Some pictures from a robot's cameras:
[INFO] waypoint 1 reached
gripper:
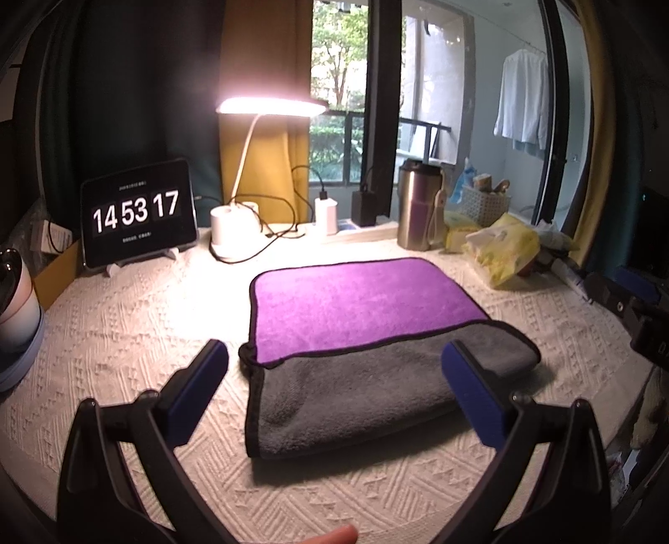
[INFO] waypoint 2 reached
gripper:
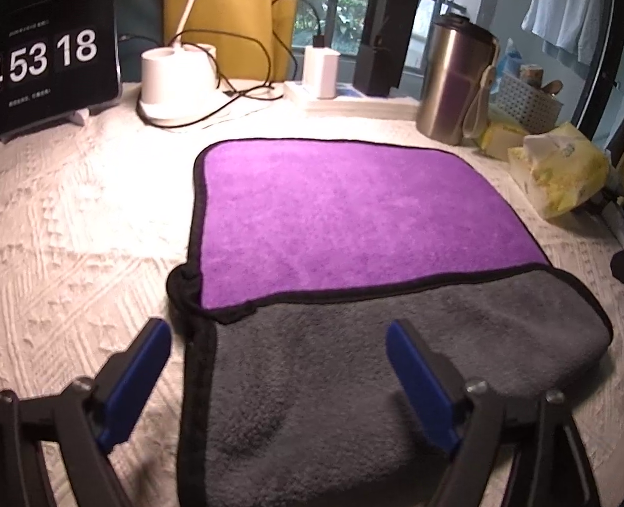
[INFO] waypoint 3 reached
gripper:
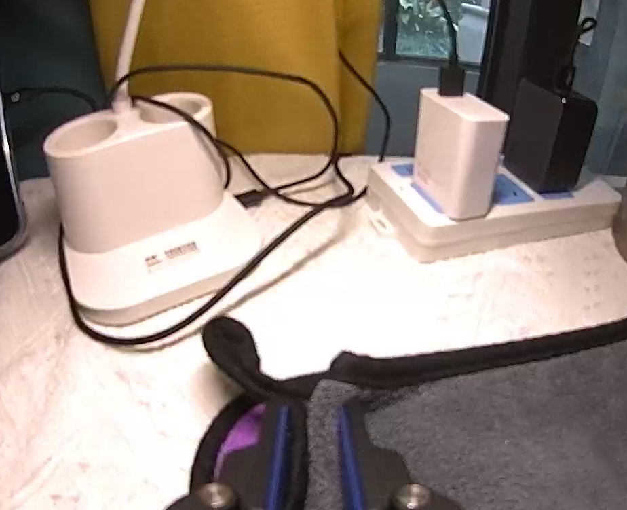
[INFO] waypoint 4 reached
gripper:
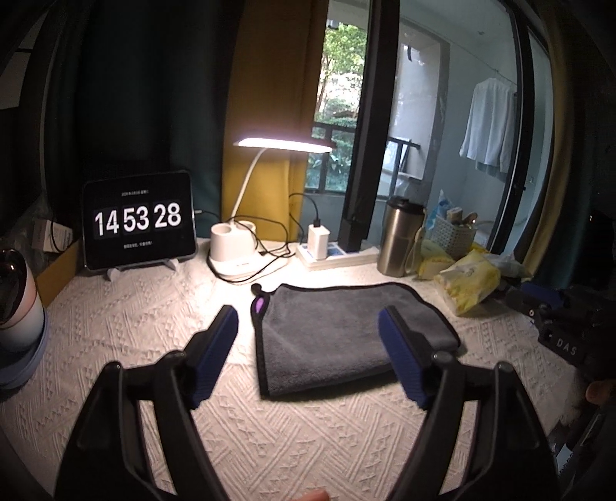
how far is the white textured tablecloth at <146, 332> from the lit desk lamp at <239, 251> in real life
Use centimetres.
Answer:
Roughly 23.6 cm.
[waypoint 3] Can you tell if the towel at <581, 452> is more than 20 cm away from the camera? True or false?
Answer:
False.
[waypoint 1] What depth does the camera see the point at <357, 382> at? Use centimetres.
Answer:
Roughly 21.3 cm.
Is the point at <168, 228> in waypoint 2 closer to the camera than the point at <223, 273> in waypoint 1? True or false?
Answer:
True.
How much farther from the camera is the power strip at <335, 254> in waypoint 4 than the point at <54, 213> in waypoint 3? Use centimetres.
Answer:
25.4 cm.
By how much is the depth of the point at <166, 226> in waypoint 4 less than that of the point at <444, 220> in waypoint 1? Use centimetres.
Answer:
7.5 cm.
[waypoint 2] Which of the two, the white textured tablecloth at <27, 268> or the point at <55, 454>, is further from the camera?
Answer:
The white textured tablecloth at <27, 268>.
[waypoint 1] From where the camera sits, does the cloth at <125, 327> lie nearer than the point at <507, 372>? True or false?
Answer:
False.
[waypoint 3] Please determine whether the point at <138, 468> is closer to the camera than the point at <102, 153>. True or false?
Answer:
True.
